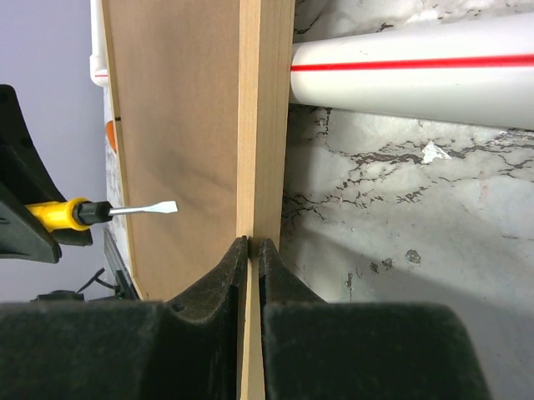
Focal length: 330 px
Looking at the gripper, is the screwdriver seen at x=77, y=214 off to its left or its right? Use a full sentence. To grasp the screwdriver seen at x=77, y=214, the jaws have to slide left.
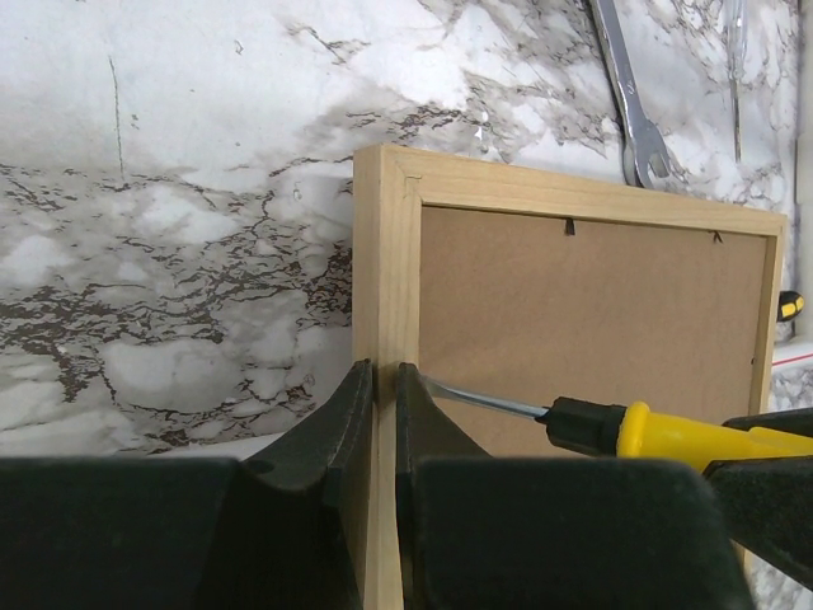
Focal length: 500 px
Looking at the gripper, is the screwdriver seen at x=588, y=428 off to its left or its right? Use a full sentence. To grasp the screwdriver seen at x=588, y=428, the jaws have to slide right.
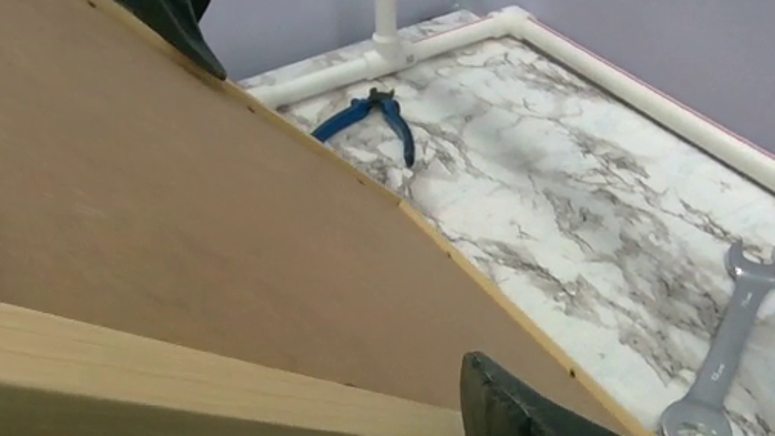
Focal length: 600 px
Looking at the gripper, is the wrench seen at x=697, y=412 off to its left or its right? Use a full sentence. To grasp the wrench seen at x=697, y=412, the jaws have to slide right.
